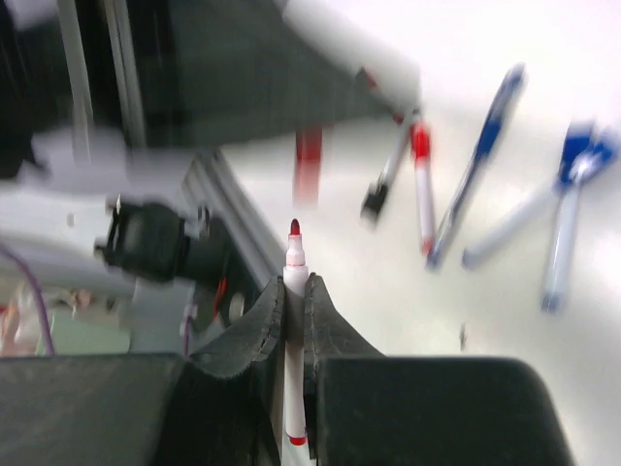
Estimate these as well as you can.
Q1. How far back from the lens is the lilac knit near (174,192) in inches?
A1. Lilac knit not visible.

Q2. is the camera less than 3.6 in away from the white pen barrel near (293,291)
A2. No.

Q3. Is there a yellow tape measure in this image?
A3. No.

